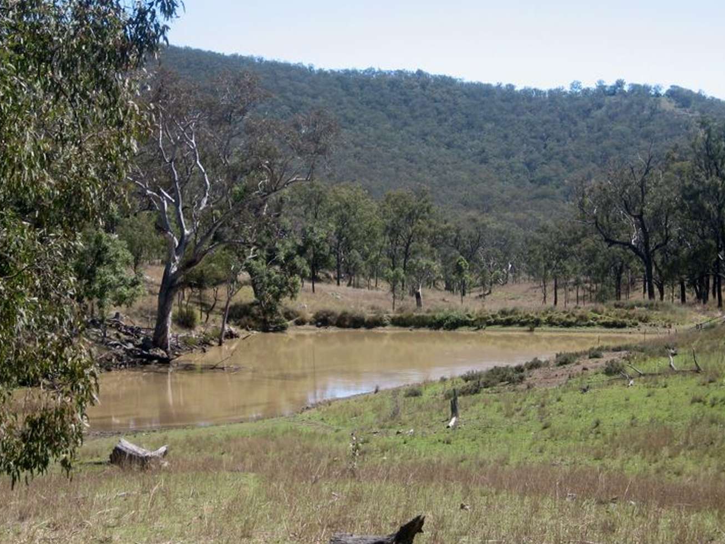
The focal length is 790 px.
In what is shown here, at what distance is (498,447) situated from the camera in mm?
15870

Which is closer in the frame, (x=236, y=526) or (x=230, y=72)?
(x=236, y=526)

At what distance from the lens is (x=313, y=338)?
50.8 m

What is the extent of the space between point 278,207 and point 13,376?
47.2 meters

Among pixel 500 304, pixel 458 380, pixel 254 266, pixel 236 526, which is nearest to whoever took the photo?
pixel 236 526

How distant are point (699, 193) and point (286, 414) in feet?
141

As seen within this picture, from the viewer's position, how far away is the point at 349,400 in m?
25.4

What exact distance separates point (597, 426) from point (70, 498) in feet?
35.5

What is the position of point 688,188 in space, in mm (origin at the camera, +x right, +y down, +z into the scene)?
(23721, -6071, 57553)

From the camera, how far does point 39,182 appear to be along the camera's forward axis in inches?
314

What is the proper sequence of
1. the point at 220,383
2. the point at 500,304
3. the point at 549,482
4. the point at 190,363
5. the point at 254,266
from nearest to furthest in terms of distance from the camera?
the point at 549,482
the point at 220,383
the point at 190,363
the point at 254,266
the point at 500,304

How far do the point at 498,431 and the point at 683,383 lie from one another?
17.9ft

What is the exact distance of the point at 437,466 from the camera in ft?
44.1

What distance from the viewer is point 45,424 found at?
7.78m

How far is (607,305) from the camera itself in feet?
184

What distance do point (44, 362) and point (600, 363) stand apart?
21.5 m

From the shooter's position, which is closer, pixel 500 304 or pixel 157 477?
pixel 157 477

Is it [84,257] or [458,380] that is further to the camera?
[84,257]

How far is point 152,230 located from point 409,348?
20.7 metres

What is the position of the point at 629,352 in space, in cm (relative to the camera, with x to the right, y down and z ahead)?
(916, 277, 2712)

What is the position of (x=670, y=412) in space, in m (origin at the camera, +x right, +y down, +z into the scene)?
(6.64, 3.03, 17.04)

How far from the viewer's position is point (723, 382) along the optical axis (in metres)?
18.9

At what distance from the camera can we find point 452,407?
18918 millimetres
